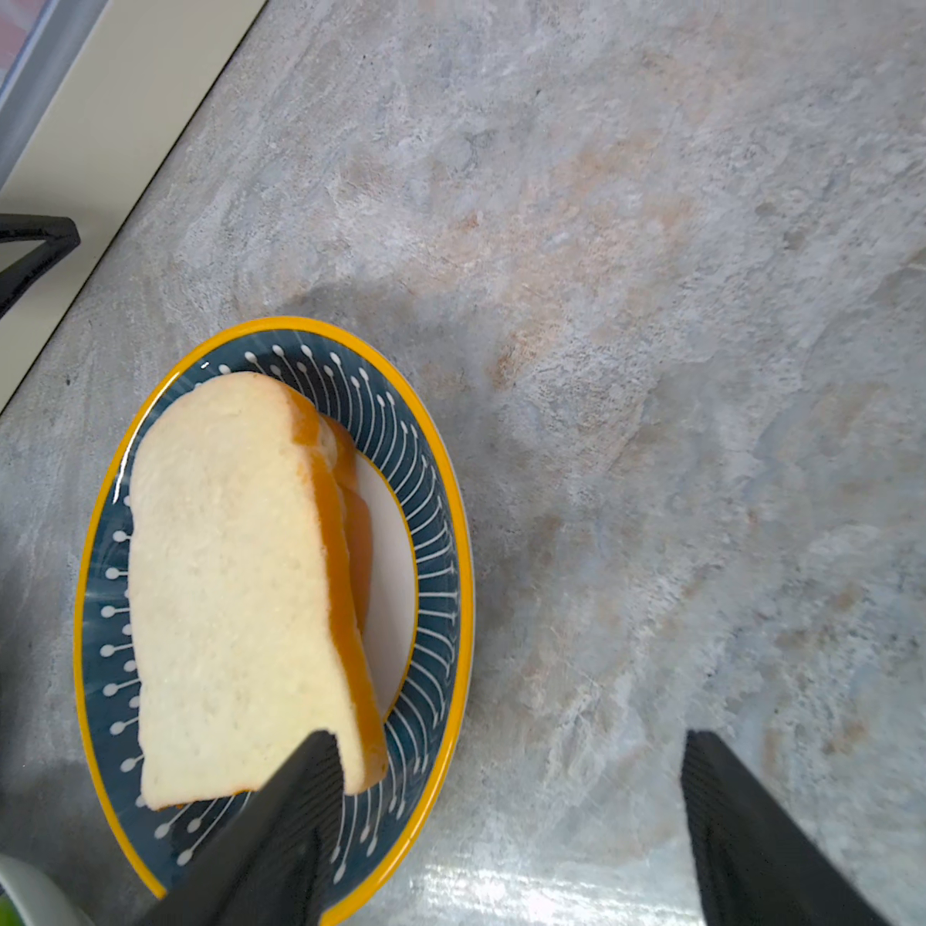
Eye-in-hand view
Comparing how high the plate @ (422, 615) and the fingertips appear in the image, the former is higher.
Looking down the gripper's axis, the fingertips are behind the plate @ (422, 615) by 7.8 cm.
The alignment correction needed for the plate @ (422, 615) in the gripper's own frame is 3.6 cm to the left and 3.8 cm down.
